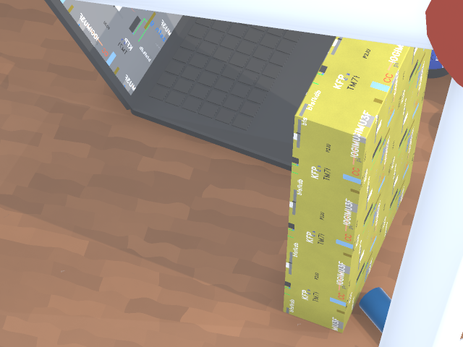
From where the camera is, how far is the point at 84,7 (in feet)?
4.823

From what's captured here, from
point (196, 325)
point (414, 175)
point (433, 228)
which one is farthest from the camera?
point (414, 175)

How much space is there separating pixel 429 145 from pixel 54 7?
0.404 meters

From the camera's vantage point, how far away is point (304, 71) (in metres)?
1.547

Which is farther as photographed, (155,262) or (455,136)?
(155,262)

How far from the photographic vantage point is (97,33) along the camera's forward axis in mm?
1482

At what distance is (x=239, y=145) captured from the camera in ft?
4.876

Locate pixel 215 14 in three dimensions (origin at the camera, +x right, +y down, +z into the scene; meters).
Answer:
(-0.009, -0.090, 0.832)

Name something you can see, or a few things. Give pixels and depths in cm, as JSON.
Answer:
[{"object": "box", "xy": [349, 172], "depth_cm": 117.6}]

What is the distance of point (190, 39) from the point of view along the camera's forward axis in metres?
1.572

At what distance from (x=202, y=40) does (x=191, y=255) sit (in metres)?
0.271

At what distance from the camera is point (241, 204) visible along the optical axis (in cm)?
145.6

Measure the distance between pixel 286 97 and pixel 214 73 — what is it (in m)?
0.082

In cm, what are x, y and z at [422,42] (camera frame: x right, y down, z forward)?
(9.7, -6.7, 74.7)

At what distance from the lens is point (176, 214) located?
144.8 centimetres

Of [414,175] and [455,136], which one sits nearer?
[455,136]

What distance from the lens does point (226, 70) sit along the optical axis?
1.545m

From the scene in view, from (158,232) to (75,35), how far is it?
8.41 inches
